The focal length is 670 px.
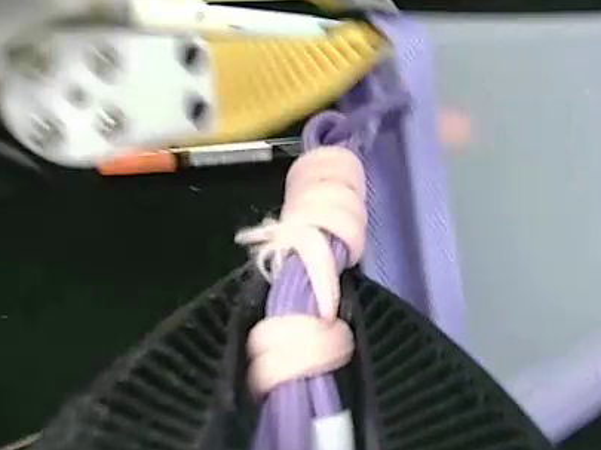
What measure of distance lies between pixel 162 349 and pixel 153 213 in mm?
153

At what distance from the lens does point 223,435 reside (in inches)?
3.70

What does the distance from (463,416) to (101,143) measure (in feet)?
0.23

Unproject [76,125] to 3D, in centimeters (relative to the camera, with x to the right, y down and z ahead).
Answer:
(-3.6, -1.6, 11.0)

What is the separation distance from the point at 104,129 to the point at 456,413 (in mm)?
70

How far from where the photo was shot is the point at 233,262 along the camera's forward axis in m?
0.25

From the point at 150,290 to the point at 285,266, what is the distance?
5.68 inches

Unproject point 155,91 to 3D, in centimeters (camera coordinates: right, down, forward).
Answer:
(-2.6, -2.4, 11.9)

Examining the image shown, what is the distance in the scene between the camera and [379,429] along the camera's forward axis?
0.09m

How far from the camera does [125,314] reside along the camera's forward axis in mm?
247

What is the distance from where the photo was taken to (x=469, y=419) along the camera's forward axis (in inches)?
3.51

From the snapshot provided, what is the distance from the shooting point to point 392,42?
173mm

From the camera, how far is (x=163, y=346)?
10.2 centimetres

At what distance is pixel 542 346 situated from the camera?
25.2cm

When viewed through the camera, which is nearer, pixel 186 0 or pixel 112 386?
pixel 112 386

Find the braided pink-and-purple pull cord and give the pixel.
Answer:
(319, 207)

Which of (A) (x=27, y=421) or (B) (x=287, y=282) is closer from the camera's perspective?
(B) (x=287, y=282)

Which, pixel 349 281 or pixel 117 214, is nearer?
pixel 349 281
